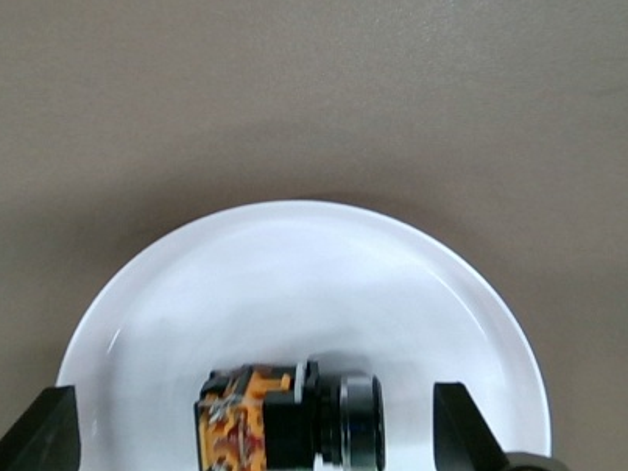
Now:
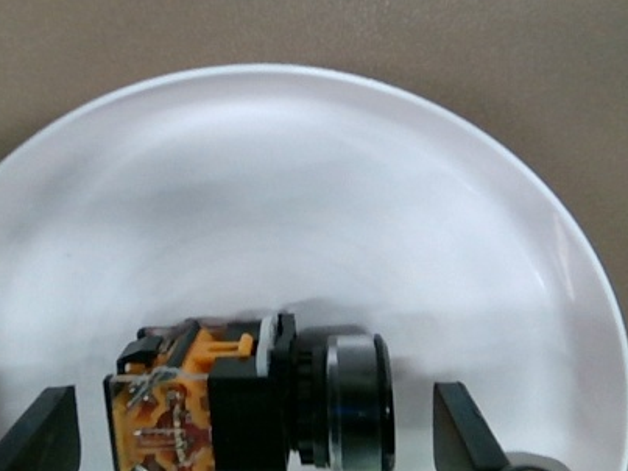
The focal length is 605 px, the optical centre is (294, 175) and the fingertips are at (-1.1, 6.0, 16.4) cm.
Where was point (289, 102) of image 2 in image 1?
[313, 219]
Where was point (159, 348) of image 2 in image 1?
[227, 384]
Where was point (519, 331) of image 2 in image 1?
[474, 374]
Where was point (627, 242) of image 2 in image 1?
[549, 313]
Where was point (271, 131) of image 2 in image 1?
[301, 238]
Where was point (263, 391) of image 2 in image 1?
[298, 413]
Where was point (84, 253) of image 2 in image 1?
[174, 319]
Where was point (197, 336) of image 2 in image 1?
[251, 376]
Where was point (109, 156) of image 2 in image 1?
[193, 255]
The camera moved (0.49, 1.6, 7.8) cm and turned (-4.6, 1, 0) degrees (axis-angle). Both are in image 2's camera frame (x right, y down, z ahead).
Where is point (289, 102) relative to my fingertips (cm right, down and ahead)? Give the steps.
In image 1: (313, 219)
Lens distortion: small
Corrected for the turn = (313, 219) rotated by (4.6, -1, 0) degrees = (302, 170)
Parallax in y = 170 - 102 = 68 px
Pixels from centre = 170 - 175 = -5 px
Depth = (focal length × move down - pixels from centre × move ahead) / parallax = (605 × 1.6 - (-5) × 7.8) / 68 = (968 - (-39)) / 68 = 1007 / 68 = 14.8 cm
Right of the camera = (x - centre x) × depth / focal length = (289 - 294) × 14.8 / 605 = -0.1 cm
Down from the camera = (y - centre y) × depth / focal length = (102 - 175) × 14.8 / 605 = -1.8 cm
Offset = (right, down, depth) - fingertips = (-0.1, -1.8, 14.8) - (-1.1, 6.0, 16.4) = (1.0, -7.8, -1.6) cm
Would the fingertips close on that exact spot? no
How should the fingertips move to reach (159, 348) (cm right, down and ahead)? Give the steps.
In image 1: (227, 384)
Lens distortion: small
Corrected for the turn = (227, 384) rotated by (4.6, -1, 0) degrees = (218, 331)
Parallax in x = 218 - 159 = 59 px
Pixels from centre = 218 - 294 = -76 px
Depth = (focal length × move right - pixels from centre × move ahead) / parallax = (605 × 0.49 - (-76) × 7.8) / 59 = (296.45 - (-592.8)) / 59 = 889.25 / 59 = 15.1 cm
Right of the camera = (x - centre x) × depth / focal length = (159 - 294) × 15.1 / 605 = -3.4 cm
Down from the camera = (y - centre y) × depth / focal length = (348 - 175) × 15.1 / 605 = 4.3 cm
Offset = (right, down, depth) - fingertips = (-3.4, 4.3, 15.1) - (-1.1, 6.0, 16.4) = (-2.3, -1.7, -1.3) cm
Would the fingertips close on that exact spot? no
